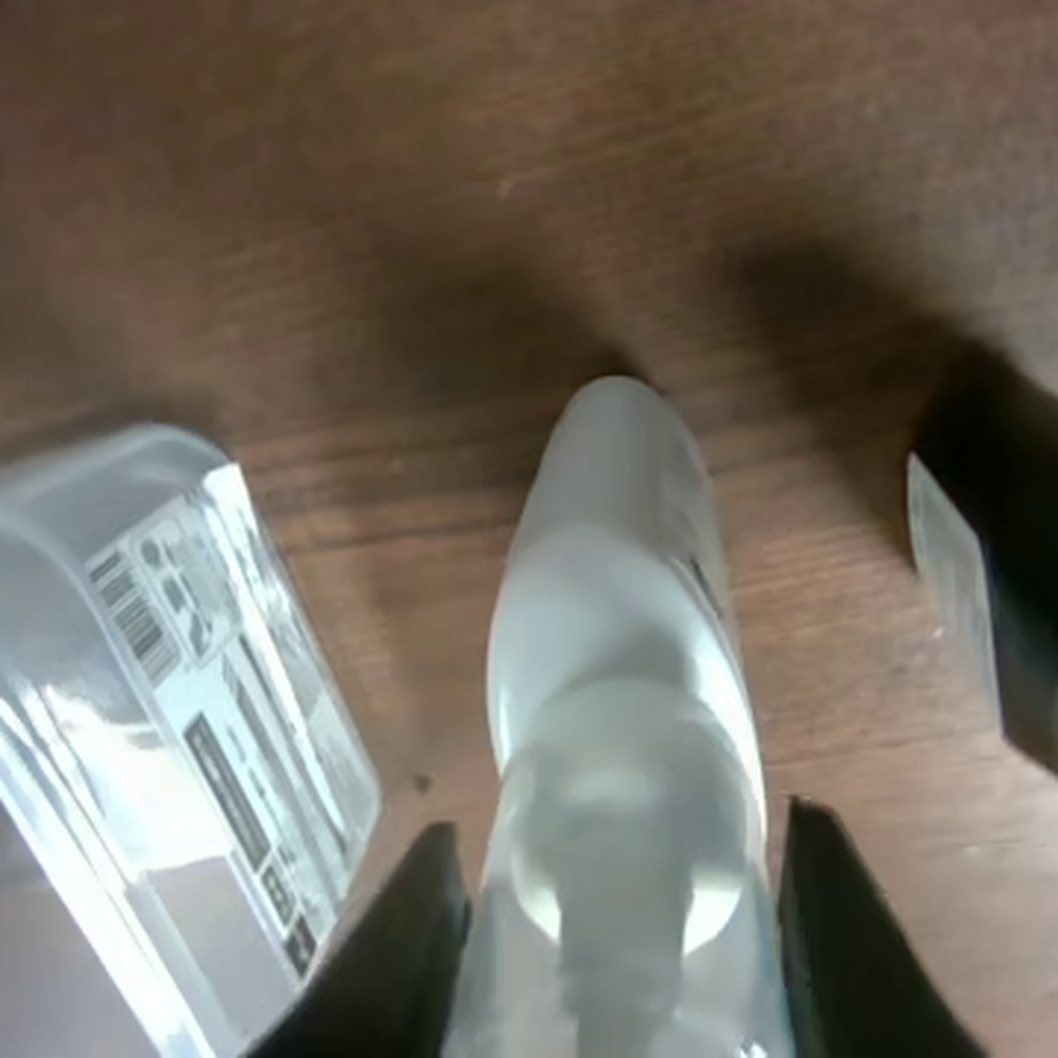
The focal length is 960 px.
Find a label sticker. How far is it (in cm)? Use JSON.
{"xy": [944, 542], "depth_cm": 16.3}
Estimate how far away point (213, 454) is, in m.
0.20
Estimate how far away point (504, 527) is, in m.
0.21
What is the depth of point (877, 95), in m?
0.17
